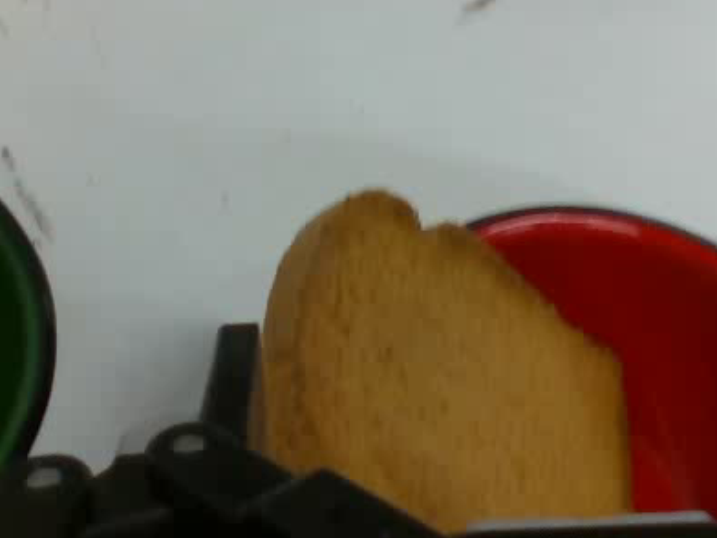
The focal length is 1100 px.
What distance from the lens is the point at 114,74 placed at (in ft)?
1.311

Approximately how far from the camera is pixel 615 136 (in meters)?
0.414

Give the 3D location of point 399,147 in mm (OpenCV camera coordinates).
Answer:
(15, -44, 398)

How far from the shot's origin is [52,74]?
396mm

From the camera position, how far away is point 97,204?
1.212 feet

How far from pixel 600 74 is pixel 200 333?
0.191 meters

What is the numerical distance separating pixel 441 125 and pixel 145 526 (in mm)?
297

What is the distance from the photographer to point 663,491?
1.066 feet

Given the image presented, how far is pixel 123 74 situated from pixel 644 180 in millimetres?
194

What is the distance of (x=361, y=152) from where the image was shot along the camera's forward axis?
0.394m

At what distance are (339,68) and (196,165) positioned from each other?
0.233 ft

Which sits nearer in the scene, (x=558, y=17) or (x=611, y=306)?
(x=611, y=306)

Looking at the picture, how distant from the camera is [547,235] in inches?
12.11

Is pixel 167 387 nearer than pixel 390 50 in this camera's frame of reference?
Yes

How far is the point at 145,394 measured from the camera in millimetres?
336

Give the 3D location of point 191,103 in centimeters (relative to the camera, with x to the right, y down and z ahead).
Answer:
(-6.1, -6.0, 39.7)

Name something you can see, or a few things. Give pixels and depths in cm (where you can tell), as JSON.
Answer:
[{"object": "red bowl", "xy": [694, 319], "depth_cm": 31.4}, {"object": "toast", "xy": [439, 372]}]

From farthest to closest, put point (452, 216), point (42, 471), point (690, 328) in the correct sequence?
point (452, 216) > point (690, 328) > point (42, 471)
